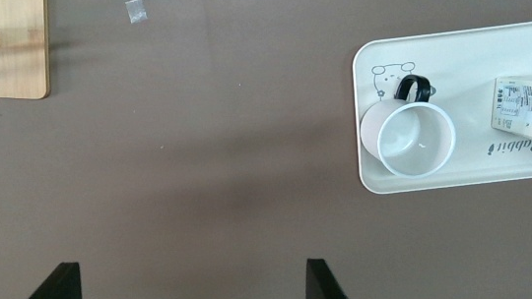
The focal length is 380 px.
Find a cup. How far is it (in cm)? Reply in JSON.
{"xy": [408, 135], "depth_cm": 54.3}
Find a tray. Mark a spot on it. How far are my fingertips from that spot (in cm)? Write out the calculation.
Where the fingertips would meet: pixel (195, 269), depth ~ 16.4 cm
Tray: pixel (463, 62), depth ~ 52.3 cm
Forward = object depth - fingertip depth = 52.3 - 16.4 = 35.9 cm
Right of the fingertips ~ 34.7 cm
Down from the fingertips ~ -14.9 cm
Distance = sqrt(forward**2 + right**2 + down**2) = sqrt(35.9**2 + 34.7**2 + (-14.9)**2) = 52.1 cm
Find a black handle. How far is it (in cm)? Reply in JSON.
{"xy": [424, 91], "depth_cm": 46.0}
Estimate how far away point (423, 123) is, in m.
0.524
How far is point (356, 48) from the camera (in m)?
0.525
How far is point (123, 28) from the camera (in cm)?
52.7
